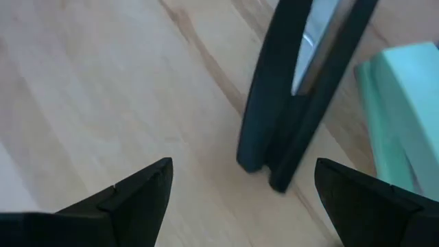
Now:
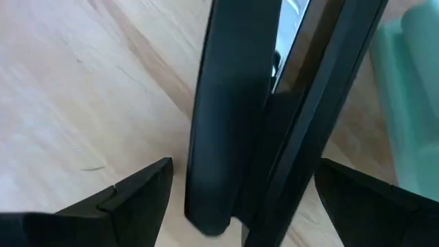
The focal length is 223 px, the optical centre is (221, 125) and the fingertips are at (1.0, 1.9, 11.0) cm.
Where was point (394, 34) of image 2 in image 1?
[368, 69]
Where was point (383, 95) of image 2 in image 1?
[364, 105]
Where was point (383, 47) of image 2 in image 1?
[363, 77]
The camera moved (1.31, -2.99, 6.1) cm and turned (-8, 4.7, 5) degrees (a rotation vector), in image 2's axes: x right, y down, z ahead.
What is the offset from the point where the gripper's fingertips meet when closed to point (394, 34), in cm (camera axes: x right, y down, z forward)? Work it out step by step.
Same point in image 1: (368, 69)
Lens distortion: small
With the camera's turn undone = (368, 69) rotated by (8, -4.7, -5) degrees = (343, 26)
Shift in x = 343 - 394 = -51 px
Pixels from centre = 343 - 221 = 122 px
Depth = (focal length * move right - pixels from centre * move ahead) / shift = (223 * 1.31 - 122 * 6.1) / (-51) = (292.13 - 744.2) / (-51) = -452.07 / (-51) = 8.9 cm
Right of the camera ≈ 7.0 cm
Down from the camera ≈ -3.7 cm
Offset = (right, down, depth) - fingertips = (7.0, -3.7, 8.9) - (1.0, 1.9, 11.0) = (6.0, -5.6, -2.1) cm
Would the fingertips close on that exact spot? no
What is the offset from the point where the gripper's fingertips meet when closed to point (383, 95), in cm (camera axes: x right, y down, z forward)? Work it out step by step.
Same point in image 1: (364, 105)
Lens distortion: small
With the camera's turn undone = (364, 105) rotated by (8, -4.7, -5) degrees = (339, 63)
Shift in x = 339 - 383 = -44 px
Pixels from centre = 339 - 221 = 118 px
Depth = (focal length * move right - pixels from centre * move ahead) / shift = (223 * 1.31 - 118 * 6.1) / (-44) = (292.13 - 719.8) / (-44) = -427.67 / (-44) = 9.7 cm
Right of the camera ≈ 7.2 cm
Down from the camera ≈ -1.4 cm
Offset = (right, down, depth) - fingertips = (7.2, -1.4, 9.7) - (1.0, 1.9, 11.0) = (6.2, -3.3, -1.3) cm
Would the fingertips close on that exact spot? no
